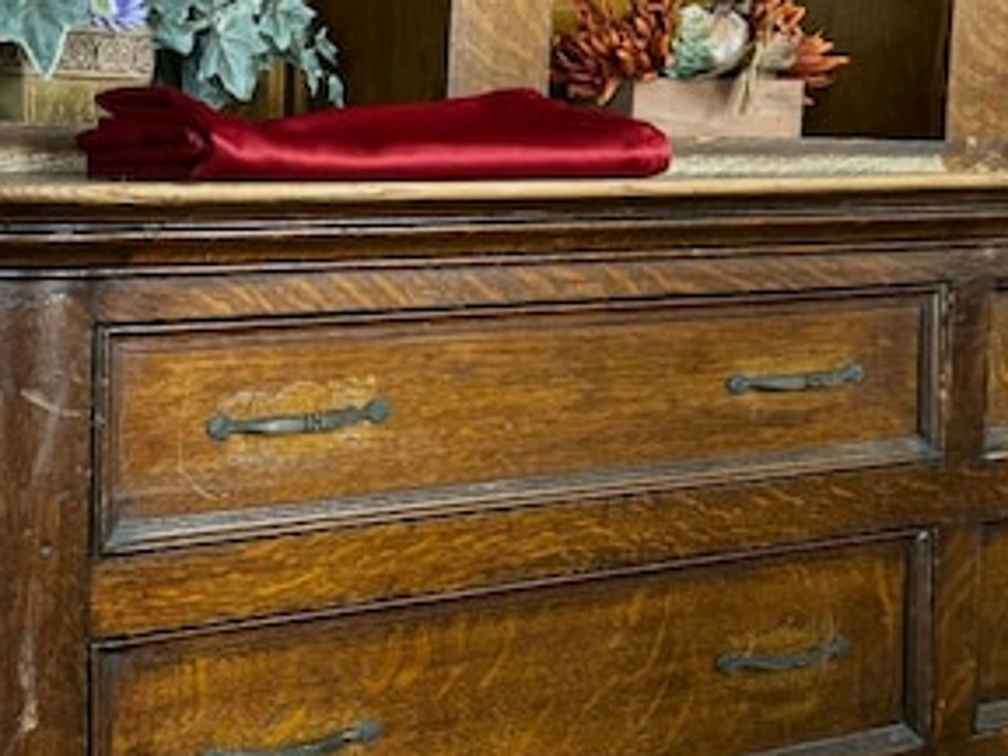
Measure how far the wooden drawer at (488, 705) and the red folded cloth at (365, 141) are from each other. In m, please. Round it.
0.5 metres.

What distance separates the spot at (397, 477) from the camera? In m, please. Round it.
1.8 metres.

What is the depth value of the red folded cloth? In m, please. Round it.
1.8 metres.

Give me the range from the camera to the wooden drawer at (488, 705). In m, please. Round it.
1.9 metres.

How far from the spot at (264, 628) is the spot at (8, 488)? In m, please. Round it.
0.2 metres.

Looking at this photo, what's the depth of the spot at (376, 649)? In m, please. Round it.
1.8 metres.

